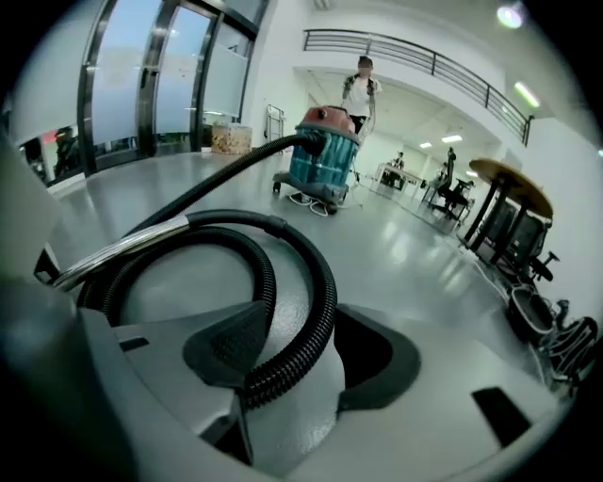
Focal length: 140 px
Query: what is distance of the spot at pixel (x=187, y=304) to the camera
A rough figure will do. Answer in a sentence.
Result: The estimated depth of the spot at pixel (x=187, y=304) from the camera is 8 in.
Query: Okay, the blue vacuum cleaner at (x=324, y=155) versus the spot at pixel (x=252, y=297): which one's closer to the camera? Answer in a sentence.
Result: Looking at the blue vacuum cleaner at (x=324, y=155) and the spot at pixel (x=252, y=297), what sits nearer the lens is the spot at pixel (x=252, y=297).
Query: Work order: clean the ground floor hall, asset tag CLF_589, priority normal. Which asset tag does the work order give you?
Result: CLF_589
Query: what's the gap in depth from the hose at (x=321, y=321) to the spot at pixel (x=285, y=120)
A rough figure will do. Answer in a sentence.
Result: Relative to the hose at (x=321, y=321), the spot at pixel (x=285, y=120) is further back by 114 in.
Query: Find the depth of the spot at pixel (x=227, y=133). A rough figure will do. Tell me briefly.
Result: The spot at pixel (x=227, y=133) sits 72 in from the camera.
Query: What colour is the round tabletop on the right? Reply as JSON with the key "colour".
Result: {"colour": "brown"}
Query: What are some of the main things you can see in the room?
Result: Vacuum cleaner, hose, person, table, chairs, glass doors, railing
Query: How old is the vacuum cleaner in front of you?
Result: Can't tell its age from the photo
